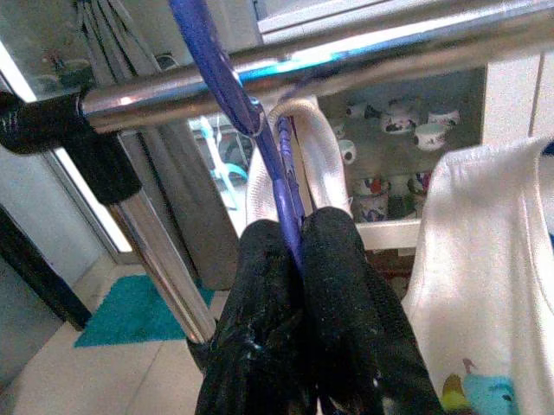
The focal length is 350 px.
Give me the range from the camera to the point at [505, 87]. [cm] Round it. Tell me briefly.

About 47 cm.

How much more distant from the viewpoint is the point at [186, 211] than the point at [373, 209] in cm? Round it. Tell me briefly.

The point at [186, 211] is 30 cm farther back.

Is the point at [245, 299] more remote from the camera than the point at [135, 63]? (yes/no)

No

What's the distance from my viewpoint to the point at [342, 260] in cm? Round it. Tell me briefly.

Close to 7 cm.

